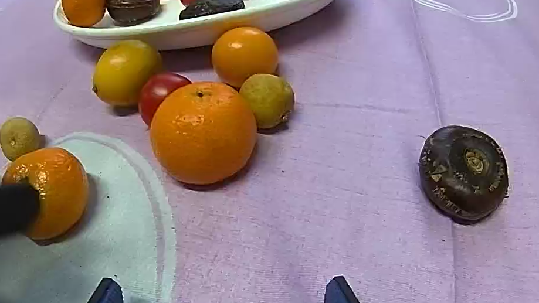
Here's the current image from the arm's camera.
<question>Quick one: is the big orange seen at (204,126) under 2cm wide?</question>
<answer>nope</answer>
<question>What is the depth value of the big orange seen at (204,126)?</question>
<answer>Depth: 14.0cm.</answer>
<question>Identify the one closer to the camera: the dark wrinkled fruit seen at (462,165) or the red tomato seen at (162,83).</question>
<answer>the dark wrinkled fruit</answer>
